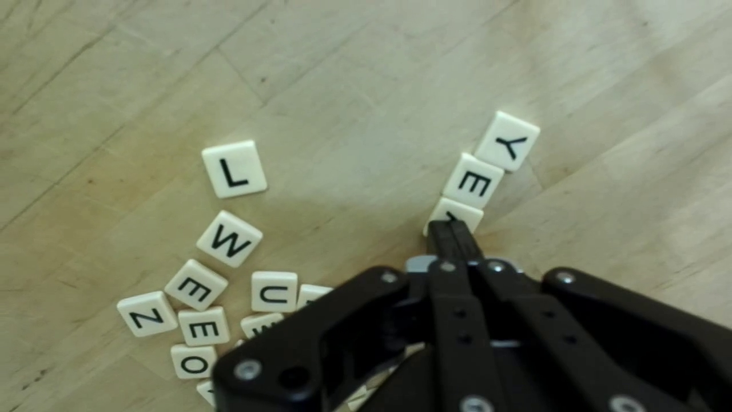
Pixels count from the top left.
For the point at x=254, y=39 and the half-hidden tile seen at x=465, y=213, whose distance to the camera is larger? the half-hidden tile seen at x=465, y=213
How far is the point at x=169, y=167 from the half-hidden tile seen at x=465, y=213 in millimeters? approximately 115 mm
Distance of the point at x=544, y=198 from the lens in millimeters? approximately 174 mm
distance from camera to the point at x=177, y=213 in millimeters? approximately 161 mm
